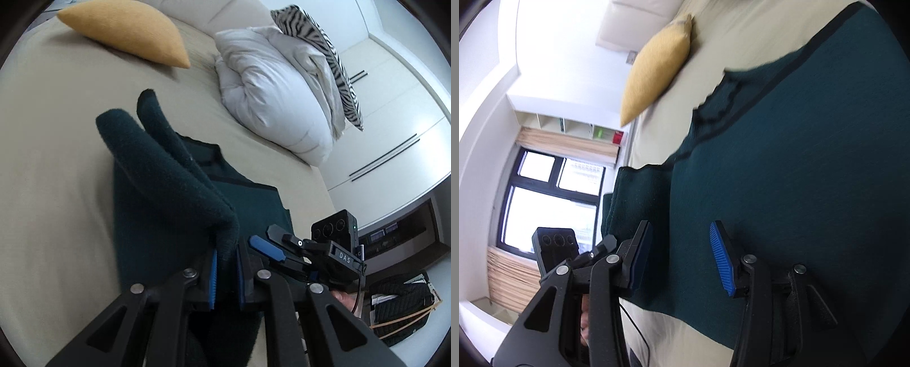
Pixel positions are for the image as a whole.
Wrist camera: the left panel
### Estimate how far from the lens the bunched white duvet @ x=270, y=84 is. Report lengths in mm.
It's about 366 mm away.

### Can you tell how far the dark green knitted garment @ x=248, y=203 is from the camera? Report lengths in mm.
It's roughly 313 mm from the lens.

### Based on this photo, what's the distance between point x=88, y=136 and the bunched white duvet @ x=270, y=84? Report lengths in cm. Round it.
It comes to 41 cm.

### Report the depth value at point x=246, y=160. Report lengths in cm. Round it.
It's 39 cm away.

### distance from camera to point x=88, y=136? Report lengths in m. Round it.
Roughly 0.15 m from the viewpoint.

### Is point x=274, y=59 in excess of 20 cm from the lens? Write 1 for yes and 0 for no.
1

